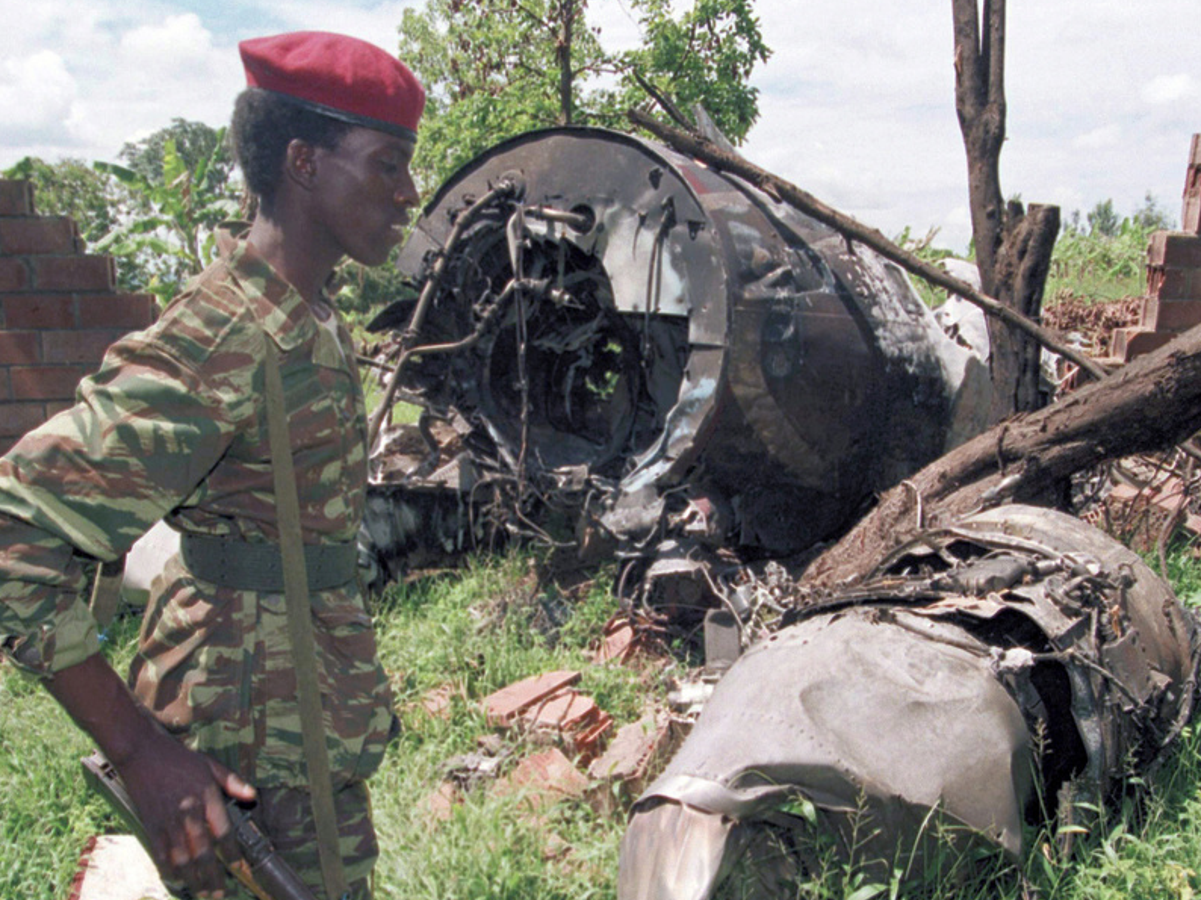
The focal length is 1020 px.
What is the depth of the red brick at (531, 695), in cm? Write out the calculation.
Edge pixels: (488, 724), (579, 671)
True span ≈ 38.3 cm
Apparent span = √((579 − 488)² + (724 − 671)²) = 105 px
Distance = focal length × true span ÷ apparent span = 1020 × 38.3 ÷ 105 = 372.1 cm
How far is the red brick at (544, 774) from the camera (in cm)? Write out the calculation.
Edge pixels: (507, 776), (590, 786)
True span ≈ 26.1 cm
Apparent span = √((590 − 507)² + (786 − 776)²) = 84 px
Distance = focal length × true span ÷ apparent span = 1020 × 26.1 ÷ 84 = 316.9 cm
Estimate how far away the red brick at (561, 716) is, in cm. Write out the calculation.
Edge pixels: (526, 730), (591, 696)
True span ≈ 25.7 cm
Apparent span = √((591 − 526)² + (730 − 696)²) = 73 px
Distance = focal length × true span ÷ apparent span = 1020 × 25.7 ÷ 73 = 359.1 cm
